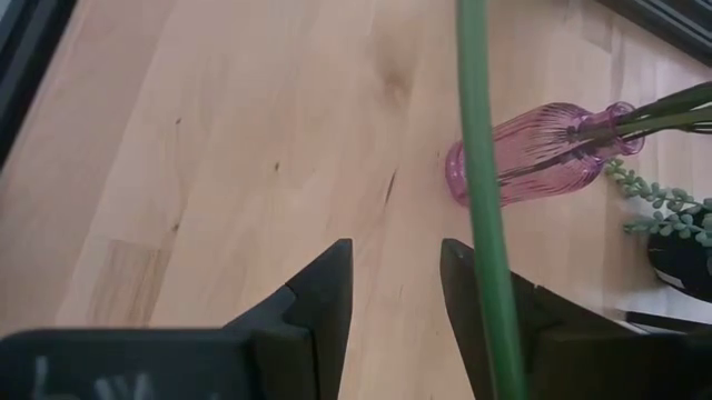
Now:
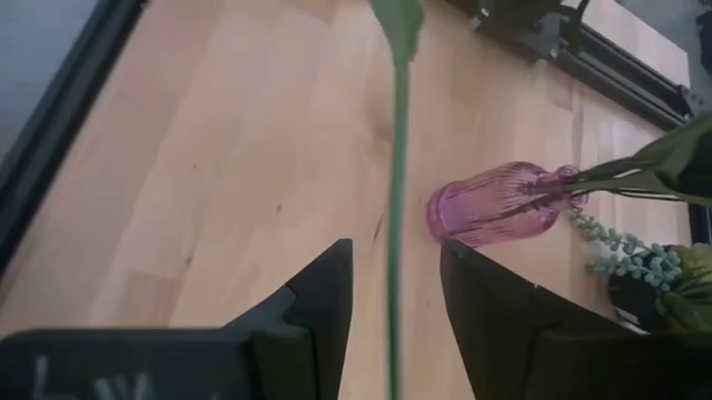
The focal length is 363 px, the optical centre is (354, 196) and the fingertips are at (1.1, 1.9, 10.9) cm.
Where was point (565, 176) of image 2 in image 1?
[617, 115]
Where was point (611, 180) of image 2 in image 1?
[681, 114]
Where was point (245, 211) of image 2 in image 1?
[238, 171]
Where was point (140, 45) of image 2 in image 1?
out of view
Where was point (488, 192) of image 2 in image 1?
[519, 141]
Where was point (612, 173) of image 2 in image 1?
[688, 104]
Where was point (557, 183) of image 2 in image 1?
[608, 125]
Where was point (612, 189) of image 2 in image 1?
[682, 126]
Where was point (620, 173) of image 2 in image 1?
[699, 104]
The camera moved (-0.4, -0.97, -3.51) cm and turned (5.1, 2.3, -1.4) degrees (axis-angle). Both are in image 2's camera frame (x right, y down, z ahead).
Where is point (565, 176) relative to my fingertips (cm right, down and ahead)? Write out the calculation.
Same point in image 1: (617, 115)
Lens distortion: small
With the camera's turn undone = (617, 115) rotated by (-5.1, -2.3, 1.4) degrees = (593, 156)
Disparity in x = 593 - 565 = 28 px
Pixels from centre = 593 - 354 = 239 px
Depth = (focal length * move right - pixels from centre * move ahead) / disparity = (363 * (-0.4) - 239 * (-3.51)) / 28 = (-145.2 - (-838.89)) / 28 = 693.69 / 28 = 24.8 cm
Right of the camera = (x - centre x) * depth / focal length = (565 - 354) * 24.8 / 363 = 14.4 cm
Down from the camera = (y - centre y) * depth / focal length = (176 - 196) * 24.8 / 363 = -1.4 cm
Offset = (right, down, depth) - fingertips = (14.4, -1.4, 24.8) - (1.1, 1.9, 10.9) = (13.3, -3.3, 13.9) cm
Is that point where the fingertips would close? no
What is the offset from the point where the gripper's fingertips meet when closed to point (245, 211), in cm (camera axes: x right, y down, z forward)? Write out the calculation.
Same point in image 1: (238, 171)
Lens distortion: small
With the camera's turn undone = (238, 171) rotated by (-5.1, -2.3, 1.4) degrees = (222, 200)
Disparity in x = 222 - 245 = -23 px
Pixels from centre = 222 - 354 = -132 px
Depth = (focal length * move right - pixels from centre * move ahead) / disparity = (363 * (-0.4) - (-132) * (-3.51)) / (-23) = (-145.2 - 463.32) / (-23) = -608.52 / (-23) = 26.5 cm
Right of the camera = (x - centre x) * depth / focal length = (245 - 354) * 26.5 / 363 = -8.0 cm
Down from the camera = (y - centre y) * depth / focal length = (211 - 196) * 26.5 / 363 = 1.1 cm
Offset = (right, down, depth) - fingertips = (-8.0, 1.1, 26.5) - (1.1, 1.9, 10.9) = (-9.1, -0.8, 15.6) cm
Is that point where the fingertips would close? no
